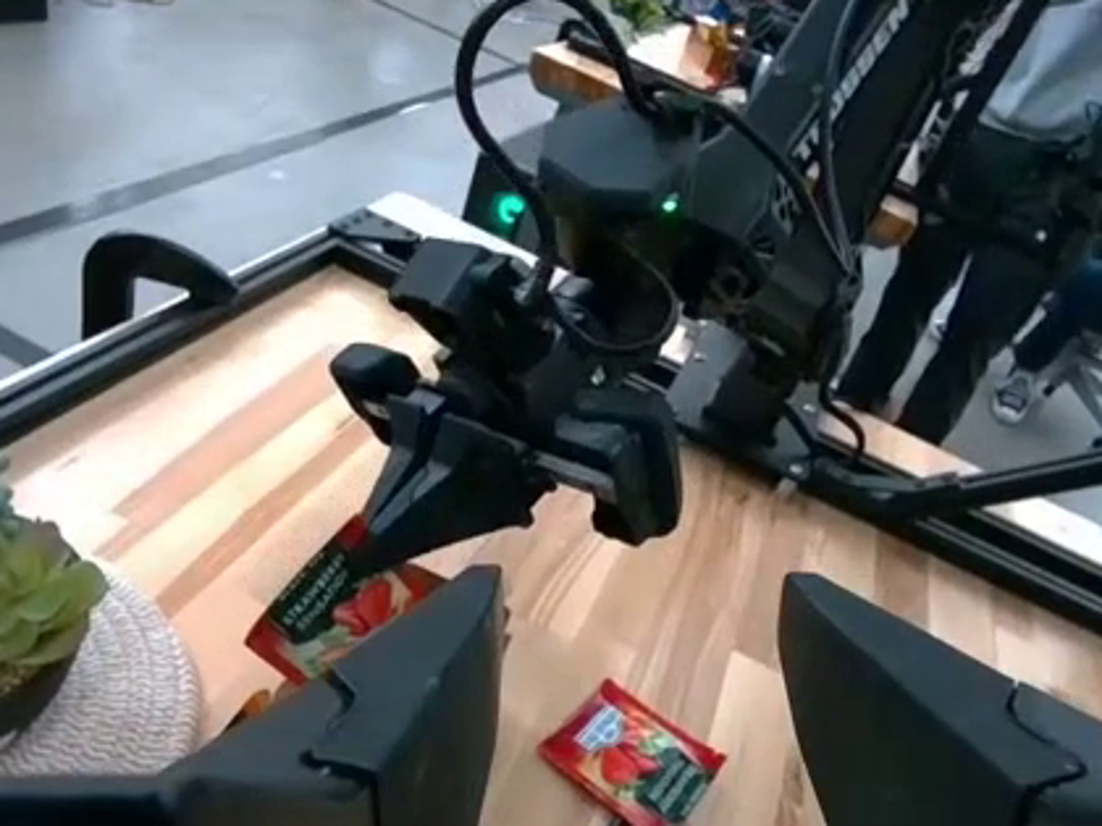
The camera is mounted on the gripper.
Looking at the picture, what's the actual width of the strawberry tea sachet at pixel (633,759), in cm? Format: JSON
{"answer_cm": 7.4}
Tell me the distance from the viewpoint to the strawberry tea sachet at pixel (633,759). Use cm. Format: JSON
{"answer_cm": 42.0}
